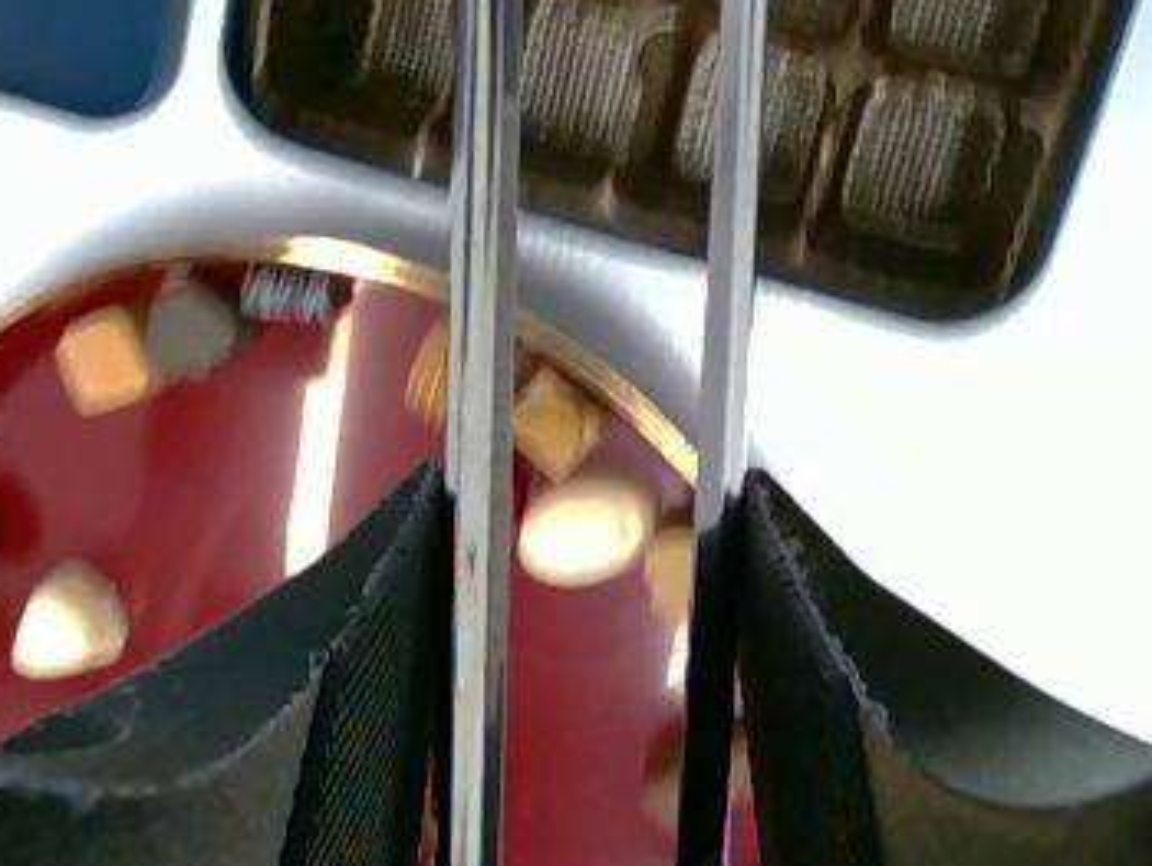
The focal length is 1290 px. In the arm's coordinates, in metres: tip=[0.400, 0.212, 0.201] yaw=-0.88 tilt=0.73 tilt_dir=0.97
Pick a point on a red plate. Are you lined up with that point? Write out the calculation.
Red plate: at (209, 485)
Spot straight below the gripper: (776, 279)
Offset right in the picture ≈ -0.161 m
Offset up in the picture ≈ -0.066 m
Picture right, in the arm's axes = (cos(yaw), sin(yaw)) = (cos(-0.88), sin(-0.88)) = (0.637, -0.771)
Picture up, in the arm's axes = (-sin(yaw), cos(yaw)) = (0.771, 0.637)
Move = offset right · picture right + offset up · picture up = -0.161 · (0.637, -0.771) + (-0.066) · (0.771, 0.637) = (-0.153, 0.082) m
New position = tip + move = (0.400, 0.212) + (-0.153, 0.082) = (0.247, 0.294) m
Length of the move = √((-0.153)² + 0.082²) = 0.174 m
Lined up (within 0.02 m)? 0.174 ≥ 0.02, so no
